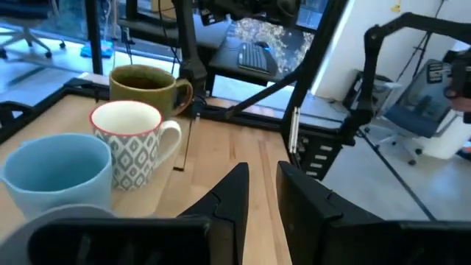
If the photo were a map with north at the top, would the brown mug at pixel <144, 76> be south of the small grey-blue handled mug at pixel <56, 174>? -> no
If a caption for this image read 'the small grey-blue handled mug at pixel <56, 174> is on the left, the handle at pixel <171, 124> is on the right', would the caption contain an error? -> no
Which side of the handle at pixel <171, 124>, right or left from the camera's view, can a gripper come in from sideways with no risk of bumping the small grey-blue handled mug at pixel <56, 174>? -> right
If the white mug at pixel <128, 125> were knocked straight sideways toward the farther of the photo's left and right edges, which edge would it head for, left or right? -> right
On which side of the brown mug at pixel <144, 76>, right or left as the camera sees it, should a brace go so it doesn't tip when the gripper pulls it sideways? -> right
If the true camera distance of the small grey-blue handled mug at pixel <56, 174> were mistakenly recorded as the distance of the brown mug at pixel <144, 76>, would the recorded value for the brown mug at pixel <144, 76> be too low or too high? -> too low
